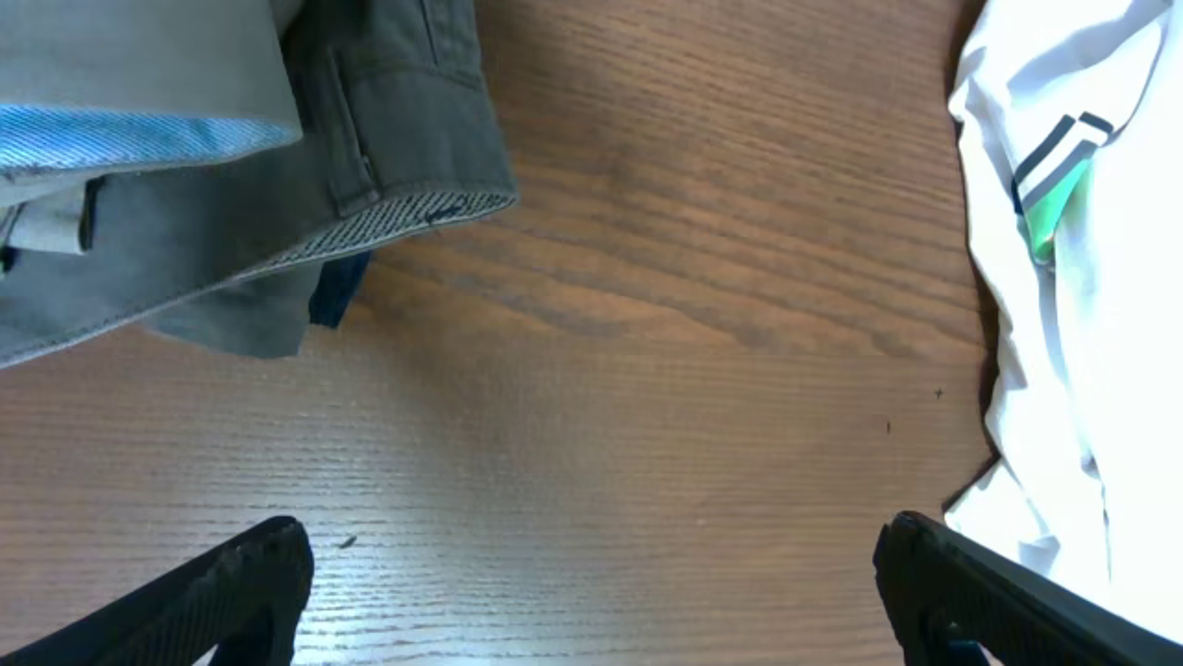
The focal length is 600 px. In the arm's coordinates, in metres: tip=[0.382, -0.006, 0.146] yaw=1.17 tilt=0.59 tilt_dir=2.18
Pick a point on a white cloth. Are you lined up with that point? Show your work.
White cloth: pixel (1074, 507)
Going straight down, the gripper lands at: (461, 428)
Offset right in the picture ≈ 0.336 m
Offset up in the picture ≈ -0.051 m
Picture right, in the arm's axes = (cos(yaw), sin(yaw)) = (cos(1.17), sin(1.17)) = (0.390, 0.921)
Picture up, in the arm's axes = (-sin(yaw), cos(yaw)) = (-0.921, 0.390)
Move = offset right × picture right + offset up × picture up = 0.336 × (0.390, 0.921) + (-0.051) × (-0.921, 0.390) = (0.178, 0.290) m
Target = tip + move = (0.382, -0.006) + (0.178, 0.290) = (0.560, 0.284) m
Length of the move = √(0.178² + 0.290²) = 0.340 m
Lined up (within 0.02 m)? 0.340 ≥ 0.02, so no
